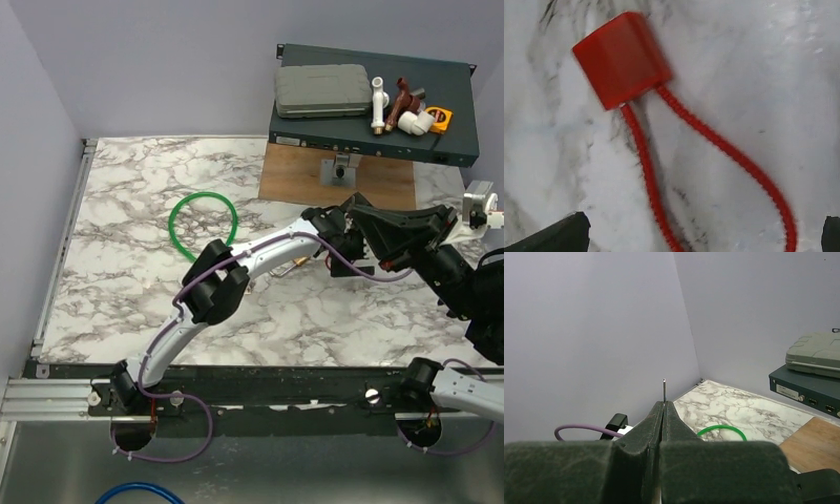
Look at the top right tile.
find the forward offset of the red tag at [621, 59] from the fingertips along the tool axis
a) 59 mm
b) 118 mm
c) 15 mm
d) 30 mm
a)
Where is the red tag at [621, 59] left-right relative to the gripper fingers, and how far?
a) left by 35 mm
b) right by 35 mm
a)
